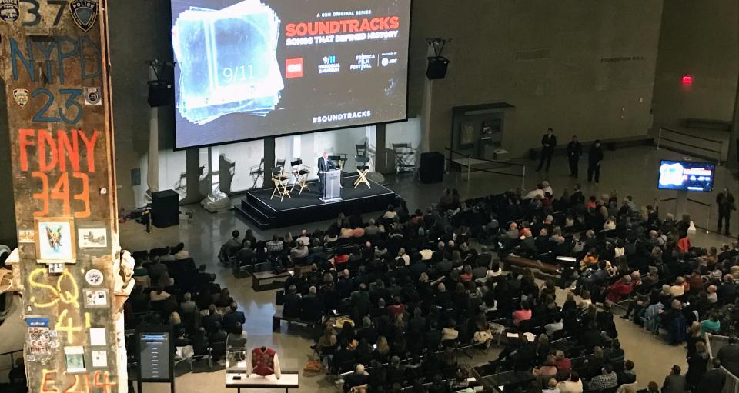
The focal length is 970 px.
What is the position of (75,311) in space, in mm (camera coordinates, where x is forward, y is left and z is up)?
(10336, 3135, -1233)

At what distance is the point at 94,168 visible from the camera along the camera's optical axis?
32.5 ft

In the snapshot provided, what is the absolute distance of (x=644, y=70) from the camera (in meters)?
31.2

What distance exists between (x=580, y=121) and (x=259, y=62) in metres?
11.6

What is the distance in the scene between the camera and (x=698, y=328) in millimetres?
16188

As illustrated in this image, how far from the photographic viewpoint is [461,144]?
27766mm

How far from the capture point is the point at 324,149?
2567 centimetres

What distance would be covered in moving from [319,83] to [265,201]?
10.8ft

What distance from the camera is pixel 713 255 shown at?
19.5 metres

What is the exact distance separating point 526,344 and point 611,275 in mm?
4411

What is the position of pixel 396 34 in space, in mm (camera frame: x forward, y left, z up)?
(24984, -705, 4192)

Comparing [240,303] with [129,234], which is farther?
[129,234]

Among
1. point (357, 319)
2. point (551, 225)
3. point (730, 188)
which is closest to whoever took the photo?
point (357, 319)

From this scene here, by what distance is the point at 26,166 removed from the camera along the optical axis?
982 centimetres

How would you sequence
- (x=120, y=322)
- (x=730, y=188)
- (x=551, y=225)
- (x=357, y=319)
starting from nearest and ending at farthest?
(x=120, y=322) < (x=357, y=319) < (x=551, y=225) < (x=730, y=188)

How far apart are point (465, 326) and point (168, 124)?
983 centimetres

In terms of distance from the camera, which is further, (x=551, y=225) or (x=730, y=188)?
(x=730, y=188)

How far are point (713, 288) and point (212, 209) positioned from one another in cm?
1181

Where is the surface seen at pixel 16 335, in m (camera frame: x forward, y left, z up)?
(17.14, 6.25, -2.47)

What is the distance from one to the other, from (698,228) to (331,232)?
9232 millimetres

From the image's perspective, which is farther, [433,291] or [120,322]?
[433,291]

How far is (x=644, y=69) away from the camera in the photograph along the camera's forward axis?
3120cm

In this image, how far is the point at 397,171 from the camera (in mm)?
27203
